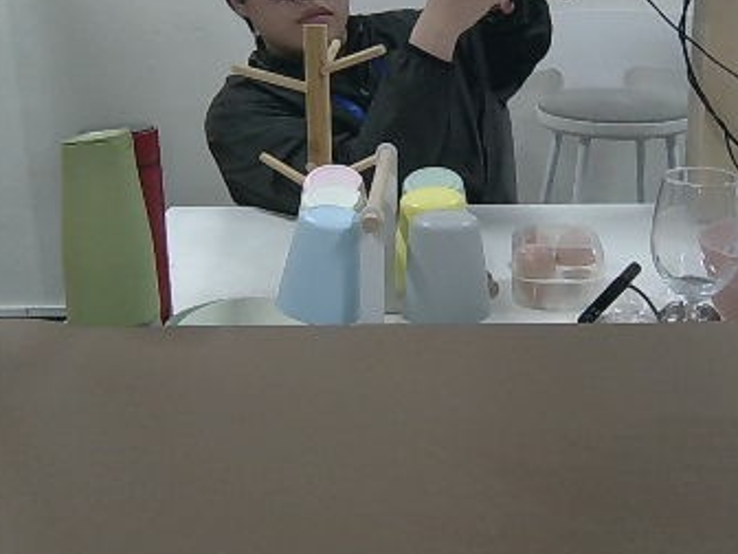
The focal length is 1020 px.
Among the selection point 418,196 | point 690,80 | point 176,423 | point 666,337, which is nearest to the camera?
point 176,423

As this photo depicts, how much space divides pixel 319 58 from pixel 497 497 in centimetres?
59.7

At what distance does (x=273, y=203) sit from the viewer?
4.629 ft

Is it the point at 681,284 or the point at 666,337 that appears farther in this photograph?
the point at 681,284

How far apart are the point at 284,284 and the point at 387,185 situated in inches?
4.94

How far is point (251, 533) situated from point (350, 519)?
0.05 meters

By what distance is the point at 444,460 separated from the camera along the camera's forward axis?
58.3 centimetres

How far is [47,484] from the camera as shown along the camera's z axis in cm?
57.8

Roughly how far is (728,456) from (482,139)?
958 mm

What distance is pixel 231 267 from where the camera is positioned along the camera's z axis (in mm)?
1216

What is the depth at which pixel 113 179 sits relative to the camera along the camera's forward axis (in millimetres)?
789

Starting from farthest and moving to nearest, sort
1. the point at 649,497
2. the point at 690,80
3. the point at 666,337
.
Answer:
the point at 690,80 → the point at 666,337 → the point at 649,497

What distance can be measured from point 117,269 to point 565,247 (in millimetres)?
468

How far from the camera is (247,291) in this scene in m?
1.15

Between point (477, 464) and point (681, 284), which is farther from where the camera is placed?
point (681, 284)

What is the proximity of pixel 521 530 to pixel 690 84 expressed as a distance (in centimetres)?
94.5

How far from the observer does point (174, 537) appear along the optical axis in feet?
1.73

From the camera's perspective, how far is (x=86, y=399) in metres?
0.67

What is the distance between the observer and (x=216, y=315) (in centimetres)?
93.2

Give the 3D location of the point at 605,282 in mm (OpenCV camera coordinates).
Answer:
(249, 6, 1066)

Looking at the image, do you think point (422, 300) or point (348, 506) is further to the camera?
point (422, 300)

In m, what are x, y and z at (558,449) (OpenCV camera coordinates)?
(0.109, 0.099, 0.588)

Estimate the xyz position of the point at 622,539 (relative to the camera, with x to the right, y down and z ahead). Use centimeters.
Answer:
(12.5, 12.9, 50.3)
